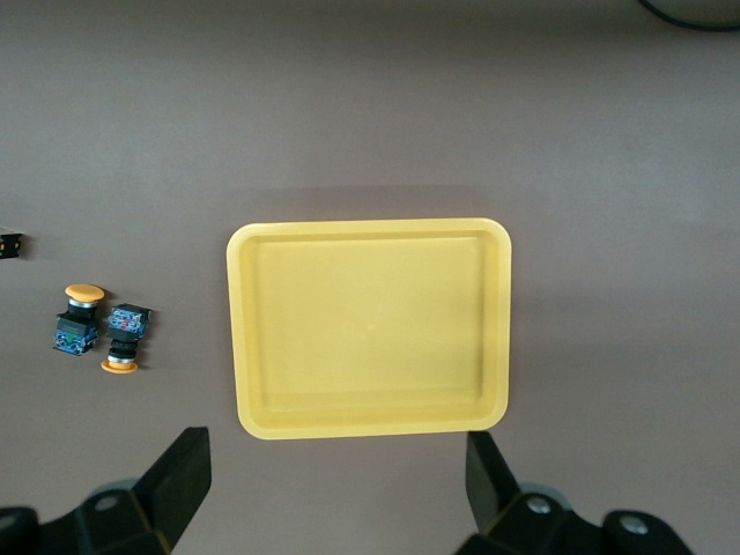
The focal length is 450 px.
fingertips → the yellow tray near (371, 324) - 401 millimetres
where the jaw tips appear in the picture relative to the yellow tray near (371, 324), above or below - below
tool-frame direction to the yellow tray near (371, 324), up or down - down
